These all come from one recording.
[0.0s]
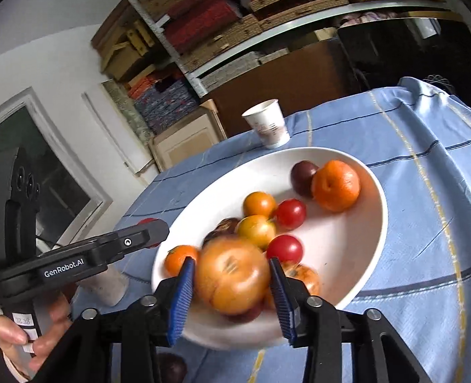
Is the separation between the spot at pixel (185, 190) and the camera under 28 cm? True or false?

False

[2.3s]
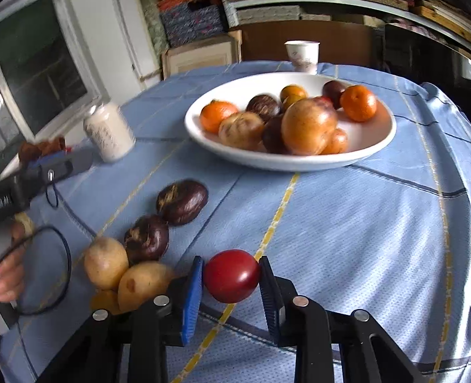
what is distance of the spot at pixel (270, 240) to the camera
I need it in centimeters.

14.6

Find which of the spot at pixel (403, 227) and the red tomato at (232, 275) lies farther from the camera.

spot at pixel (403, 227)

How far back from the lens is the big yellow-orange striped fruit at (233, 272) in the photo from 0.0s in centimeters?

9.8

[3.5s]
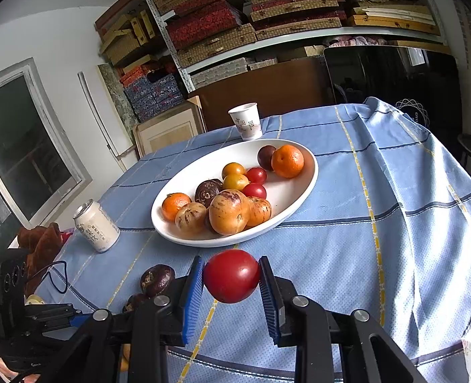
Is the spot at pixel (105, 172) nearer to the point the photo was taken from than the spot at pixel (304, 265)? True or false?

False

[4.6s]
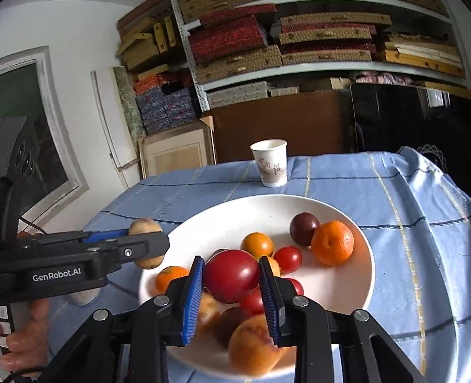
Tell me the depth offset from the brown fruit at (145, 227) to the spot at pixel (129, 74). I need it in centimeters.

122.3

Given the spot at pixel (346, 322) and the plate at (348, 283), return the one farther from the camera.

plate at (348, 283)

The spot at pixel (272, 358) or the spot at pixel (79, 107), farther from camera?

spot at pixel (79, 107)

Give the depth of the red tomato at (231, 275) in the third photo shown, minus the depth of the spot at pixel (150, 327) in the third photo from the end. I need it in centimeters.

4.5

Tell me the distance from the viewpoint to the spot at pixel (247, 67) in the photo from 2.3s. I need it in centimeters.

51.6

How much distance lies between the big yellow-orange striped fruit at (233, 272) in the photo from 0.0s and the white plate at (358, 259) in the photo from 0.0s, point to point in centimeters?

9.4

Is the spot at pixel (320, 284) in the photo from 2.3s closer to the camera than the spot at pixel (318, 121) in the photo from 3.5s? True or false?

True

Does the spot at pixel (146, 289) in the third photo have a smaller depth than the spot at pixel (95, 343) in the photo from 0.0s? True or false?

False

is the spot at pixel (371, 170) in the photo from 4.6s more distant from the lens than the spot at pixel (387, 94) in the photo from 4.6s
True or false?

False

